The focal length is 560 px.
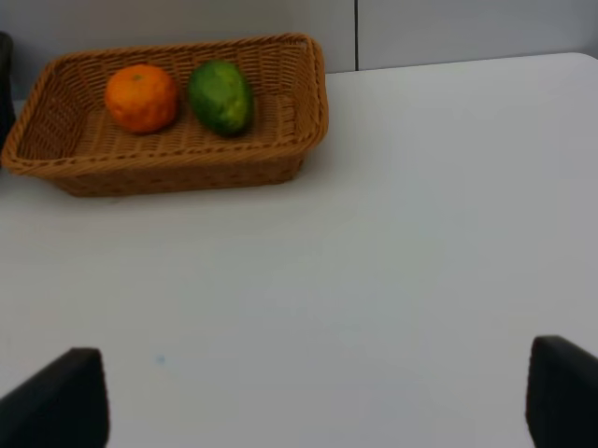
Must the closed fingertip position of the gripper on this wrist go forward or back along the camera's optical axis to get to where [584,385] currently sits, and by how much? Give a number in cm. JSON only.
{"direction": "back", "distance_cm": 2.3}

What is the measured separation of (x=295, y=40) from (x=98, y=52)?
0.685 feet

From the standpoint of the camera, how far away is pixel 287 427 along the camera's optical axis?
369 mm

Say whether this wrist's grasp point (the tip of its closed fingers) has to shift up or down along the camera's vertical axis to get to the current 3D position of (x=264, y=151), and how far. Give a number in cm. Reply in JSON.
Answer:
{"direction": "up", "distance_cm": 9.4}

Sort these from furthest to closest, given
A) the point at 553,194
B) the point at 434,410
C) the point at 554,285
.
1. the point at 553,194
2. the point at 554,285
3. the point at 434,410

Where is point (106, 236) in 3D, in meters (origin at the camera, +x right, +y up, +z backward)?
(-0.171, -0.008, -0.509)

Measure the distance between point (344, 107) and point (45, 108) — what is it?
30.6 cm

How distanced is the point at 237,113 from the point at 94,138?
16.8 centimetres

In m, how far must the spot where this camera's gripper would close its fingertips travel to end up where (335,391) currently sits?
0.28

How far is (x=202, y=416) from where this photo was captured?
37.9 centimetres

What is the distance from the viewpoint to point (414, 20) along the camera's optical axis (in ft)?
2.04

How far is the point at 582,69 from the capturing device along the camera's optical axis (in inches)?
24.67

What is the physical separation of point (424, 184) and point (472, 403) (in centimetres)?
21.7

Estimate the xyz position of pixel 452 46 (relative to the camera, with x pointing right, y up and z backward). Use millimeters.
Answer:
(178, 207, -647)

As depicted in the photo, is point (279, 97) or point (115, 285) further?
point (279, 97)

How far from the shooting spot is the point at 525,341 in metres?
0.40

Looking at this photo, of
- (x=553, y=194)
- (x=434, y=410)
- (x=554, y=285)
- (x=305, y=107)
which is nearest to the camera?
(x=434, y=410)

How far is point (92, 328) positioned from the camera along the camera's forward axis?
43.9 cm

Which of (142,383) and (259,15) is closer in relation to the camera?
(142,383)

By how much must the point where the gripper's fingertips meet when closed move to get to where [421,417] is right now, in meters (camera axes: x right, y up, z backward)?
(0.076, -0.092, -0.247)

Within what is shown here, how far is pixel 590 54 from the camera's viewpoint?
2.174 ft

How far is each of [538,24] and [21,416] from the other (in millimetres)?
676

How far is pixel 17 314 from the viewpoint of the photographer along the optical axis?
45.5 centimetres

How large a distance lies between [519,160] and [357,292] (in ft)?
0.72

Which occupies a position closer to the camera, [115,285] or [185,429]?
[185,429]

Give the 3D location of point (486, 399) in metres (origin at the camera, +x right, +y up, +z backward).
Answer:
(0.124, -0.112, -0.372)

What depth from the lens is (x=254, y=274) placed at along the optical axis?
463mm
